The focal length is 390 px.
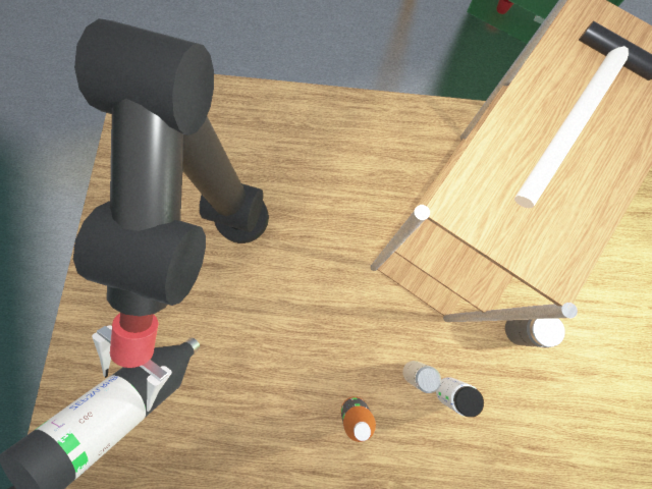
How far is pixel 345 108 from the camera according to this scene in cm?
105.8

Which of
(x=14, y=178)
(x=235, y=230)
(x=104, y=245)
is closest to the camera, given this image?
(x=104, y=245)

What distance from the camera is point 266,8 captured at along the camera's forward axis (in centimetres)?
207.3

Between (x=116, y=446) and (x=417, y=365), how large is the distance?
70.0 centimetres

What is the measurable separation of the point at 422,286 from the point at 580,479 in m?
0.547

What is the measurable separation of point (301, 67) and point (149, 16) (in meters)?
0.861

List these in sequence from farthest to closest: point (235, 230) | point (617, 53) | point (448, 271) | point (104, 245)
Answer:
point (235, 230)
point (448, 271)
point (617, 53)
point (104, 245)

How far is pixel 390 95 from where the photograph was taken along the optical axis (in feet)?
3.503

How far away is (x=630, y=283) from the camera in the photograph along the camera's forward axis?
0.966 m

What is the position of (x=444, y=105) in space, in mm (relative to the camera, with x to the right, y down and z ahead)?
(325, -381, 1063)

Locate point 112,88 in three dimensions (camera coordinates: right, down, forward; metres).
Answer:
(-0.227, -0.166, 0.413)

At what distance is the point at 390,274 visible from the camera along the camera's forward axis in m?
0.955

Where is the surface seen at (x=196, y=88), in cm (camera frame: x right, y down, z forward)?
(-15.0, -18.0, 44.8)

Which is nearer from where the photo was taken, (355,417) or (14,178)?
(355,417)

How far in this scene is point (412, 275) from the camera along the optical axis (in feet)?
3.133

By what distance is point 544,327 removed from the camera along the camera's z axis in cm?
81.7

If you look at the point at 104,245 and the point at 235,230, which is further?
the point at 235,230

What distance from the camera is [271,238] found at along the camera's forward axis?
0.981m

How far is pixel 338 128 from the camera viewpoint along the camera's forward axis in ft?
3.429

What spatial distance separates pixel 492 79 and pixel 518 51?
225 millimetres

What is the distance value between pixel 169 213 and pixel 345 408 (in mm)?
587

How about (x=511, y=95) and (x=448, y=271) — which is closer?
(x=511, y=95)

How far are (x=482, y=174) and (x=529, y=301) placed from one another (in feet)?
1.898
